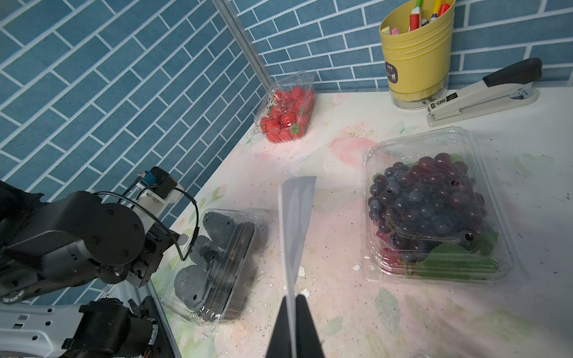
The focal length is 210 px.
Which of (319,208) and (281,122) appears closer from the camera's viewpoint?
(319,208)

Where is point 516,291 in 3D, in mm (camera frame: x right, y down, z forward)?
(269, 122, 233)

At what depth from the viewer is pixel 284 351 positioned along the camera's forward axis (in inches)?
2.49

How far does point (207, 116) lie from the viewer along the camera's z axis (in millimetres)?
730

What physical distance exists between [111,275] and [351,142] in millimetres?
465

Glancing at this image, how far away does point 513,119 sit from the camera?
13.54 inches

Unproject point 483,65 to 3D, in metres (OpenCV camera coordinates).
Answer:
(0.385, -0.208, 0.405)

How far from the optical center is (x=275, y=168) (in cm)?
57.0

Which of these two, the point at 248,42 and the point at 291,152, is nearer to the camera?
the point at 291,152

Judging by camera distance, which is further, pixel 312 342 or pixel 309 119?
pixel 309 119

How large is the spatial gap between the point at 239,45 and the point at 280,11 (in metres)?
0.220

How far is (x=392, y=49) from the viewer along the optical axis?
375 mm

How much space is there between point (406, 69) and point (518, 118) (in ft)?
0.638

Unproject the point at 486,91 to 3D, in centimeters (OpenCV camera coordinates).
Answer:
(33.5, -13.7, 34.7)

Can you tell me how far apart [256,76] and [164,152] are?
1.408 feet

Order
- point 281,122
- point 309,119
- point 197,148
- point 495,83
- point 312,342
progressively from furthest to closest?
1. point 197,148
2. point 309,119
3. point 281,122
4. point 495,83
5. point 312,342

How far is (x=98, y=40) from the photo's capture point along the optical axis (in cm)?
51.4

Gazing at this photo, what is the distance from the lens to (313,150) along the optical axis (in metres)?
0.538

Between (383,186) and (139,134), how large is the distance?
2.173ft

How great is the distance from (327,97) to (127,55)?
0.553 m

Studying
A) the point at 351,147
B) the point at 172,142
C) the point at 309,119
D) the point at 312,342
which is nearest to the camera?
the point at 312,342

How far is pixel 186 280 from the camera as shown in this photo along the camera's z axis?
1.229 ft

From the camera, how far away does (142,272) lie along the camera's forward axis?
0.833 ft
